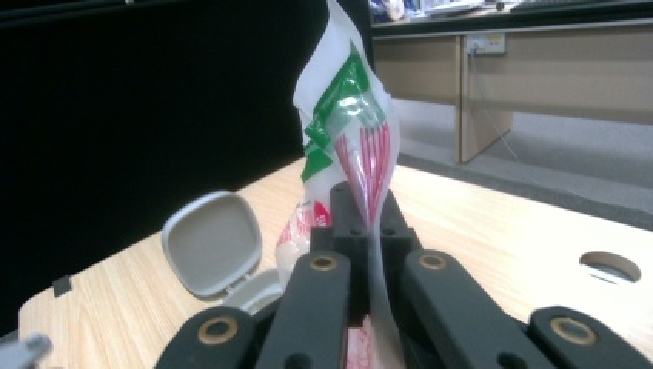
Input: Figure out the depth difference between pixel (612,148) and the closer pixel (254,248)
[cm]
Output: roughly 153.3 centimetres
Input: what is distance of pixel (505,295) to the camera
[cm]
Output: roughly 34.5 centimetres
Input: In this picture, how far from the camera is pixel (143,99) (cm)?
Output: roughly 74.2 centimetres
